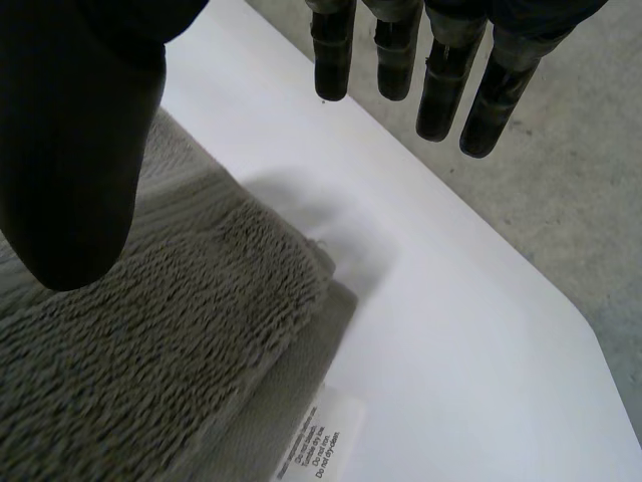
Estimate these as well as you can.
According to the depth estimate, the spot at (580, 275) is 492 mm from the camera.
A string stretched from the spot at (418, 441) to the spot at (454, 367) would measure 65 mm.
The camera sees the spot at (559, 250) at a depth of 493 mm.
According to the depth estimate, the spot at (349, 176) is 346 mm from the camera.
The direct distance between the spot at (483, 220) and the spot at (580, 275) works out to 139 mm.
